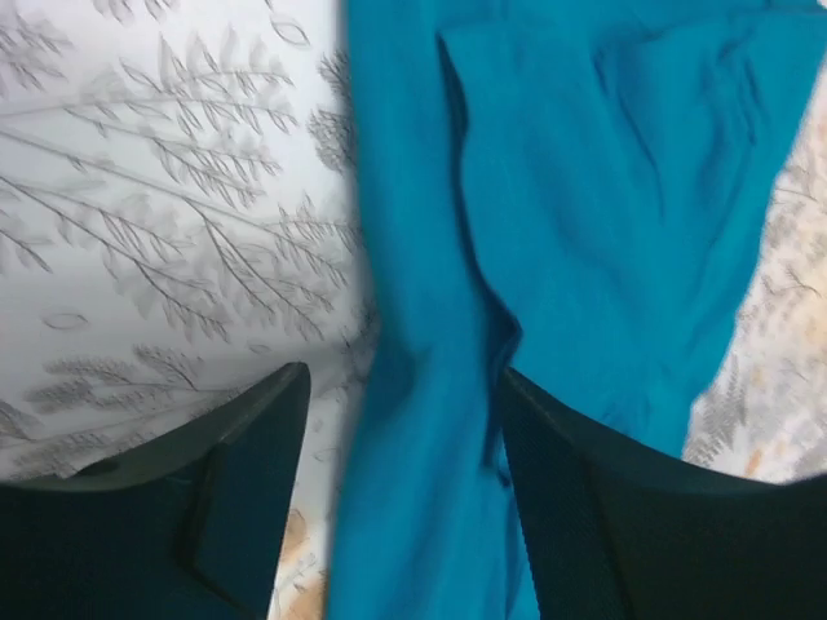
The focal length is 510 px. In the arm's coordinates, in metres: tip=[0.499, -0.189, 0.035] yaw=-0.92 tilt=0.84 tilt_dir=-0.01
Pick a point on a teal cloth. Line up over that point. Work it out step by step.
Teal cloth: pixel (570, 158)
Spot straight below the gripper: (375, 363)
Gap right in the image ≈ 0.072 m
Gap up in the image ≈ 0.063 m
Image right, in the arm's axes = (cos(yaw), sin(yaw)) = (cos(-0.92), sin(-0.92)) = (0.606, -0.796)
Image up, in the arm's axes = (-sin(yaw), cos(yaw)) = (0.796, 0.606)
Move = gap right × image right + gap up × image up = 0.072 × (0.606, -0.796) + 0.063 × (0.796, 0.606) = (0.094, -0.019) m
New position = tip + move = (0.499, -0.189) + (0.094, -0.019) = (0.593, -0.208) m
Length of the move = √(0.094² + (-0.019)²) = 0.096 m
Lined up already (within 0.02 m)? 0.096 ≥ 0.02, so no
